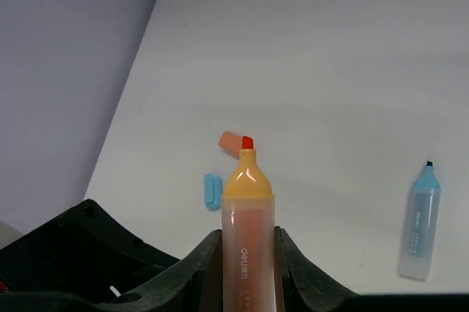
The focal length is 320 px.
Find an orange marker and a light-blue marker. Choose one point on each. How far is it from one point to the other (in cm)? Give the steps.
Orange marker: at (248, 200), depth ≈ 13.7 cm
Light-blue marker: at (424, 196), depth ≈ 27.2 cm
Difference in the image plane ≈ 14.6 cm
Depth difference = 27.2 - 13.7 = 13.5 cm
Straight-line distance = √(difference in the image plane² + depth difference²) = √(14.6² + 13.5²) = 19.9 cm
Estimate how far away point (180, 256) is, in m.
0.431
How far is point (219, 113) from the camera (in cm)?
45.4
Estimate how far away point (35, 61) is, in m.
0.519
